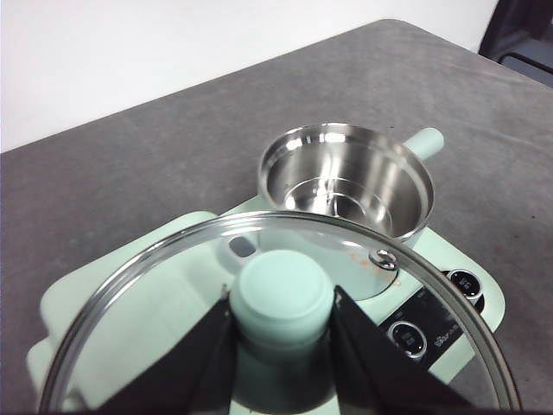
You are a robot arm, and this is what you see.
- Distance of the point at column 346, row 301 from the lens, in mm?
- ~108 mm
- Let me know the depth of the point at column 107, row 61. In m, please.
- ~0.571 m
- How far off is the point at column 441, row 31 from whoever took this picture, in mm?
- ~1177 mm
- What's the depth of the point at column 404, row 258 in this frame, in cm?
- ~17.5 cm
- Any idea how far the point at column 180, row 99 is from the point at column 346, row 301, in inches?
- ~24.4 in
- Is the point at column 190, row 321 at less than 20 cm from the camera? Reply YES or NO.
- NO
